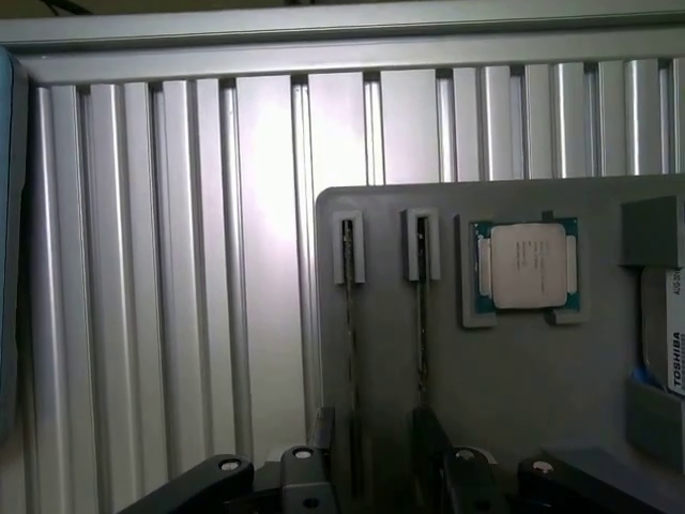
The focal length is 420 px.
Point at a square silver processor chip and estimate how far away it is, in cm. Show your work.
Position in the image: (529, 262)
Endpoints: (529, 223), (533, 307)
Span in pixels = sqrt((533 - 529)**2 + (307 - 223)**2) = 84 px
Physical span ~ 4.2 cm
Distance = focal length * physical span / span in pixels = 420 * 4.2 / 84 = 21.0 cm
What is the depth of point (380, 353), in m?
0.22
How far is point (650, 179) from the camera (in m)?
0.22
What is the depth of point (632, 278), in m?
0.22
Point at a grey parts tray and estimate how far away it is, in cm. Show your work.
Position in the image: (529, 380)
Endpoints: (320, 351), (637, 339)
Span in pixels = sqrt((637 - 320)**2 + (351 - 339)**2) = 317 px
Physical span ~ 16.9 cm
Distance = focal length * physical span / span in pixels = 420 * 16.9 / 317 = 22.4 cm
